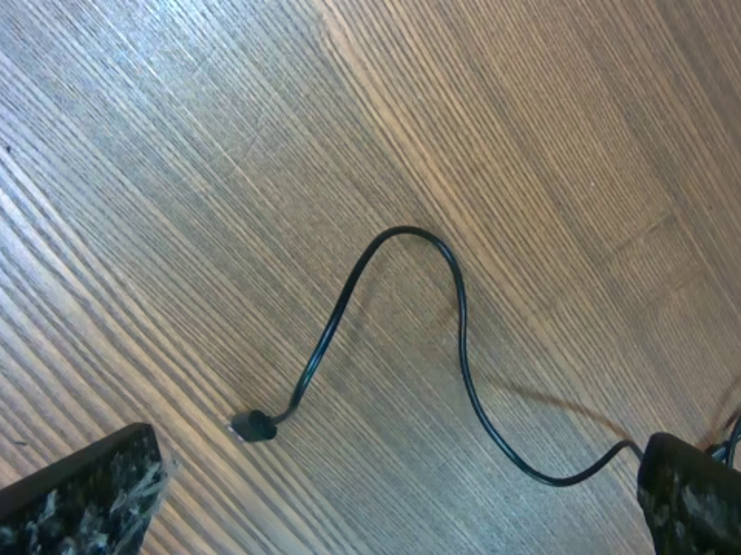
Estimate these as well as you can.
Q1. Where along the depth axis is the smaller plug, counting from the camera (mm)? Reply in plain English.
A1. 224 millimetres, roughly.

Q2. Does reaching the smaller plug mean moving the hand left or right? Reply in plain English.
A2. Left!

